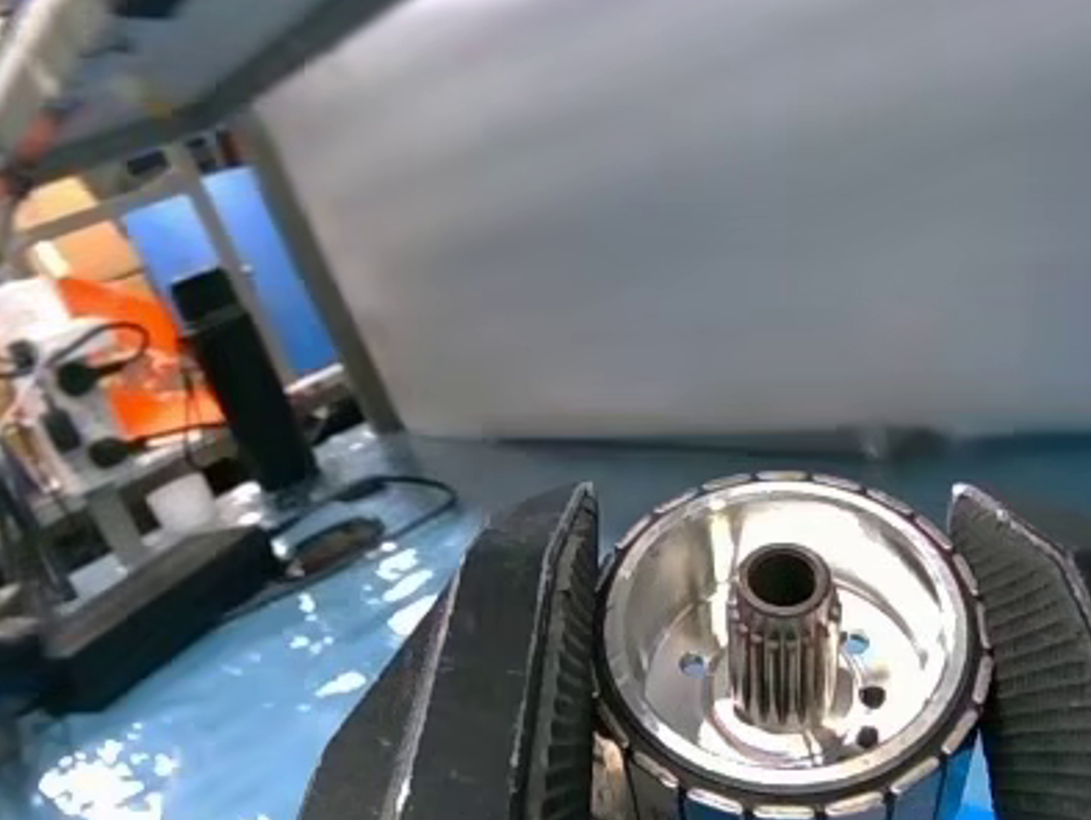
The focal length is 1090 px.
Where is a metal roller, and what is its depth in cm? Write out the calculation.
Pixel: (790, 635)
Edge pixels: (602, 696), (981, 696)
Apparent size = 981 − 602 = 379 px
True size ≈ 2.9 cm
Distance from the camera = focal length × true size ÷ apparent size = 1090 × 2.9 ÷ 379 = 8.3 cm
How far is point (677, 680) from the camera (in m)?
0.090
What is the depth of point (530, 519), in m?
0.090
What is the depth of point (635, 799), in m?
0.088
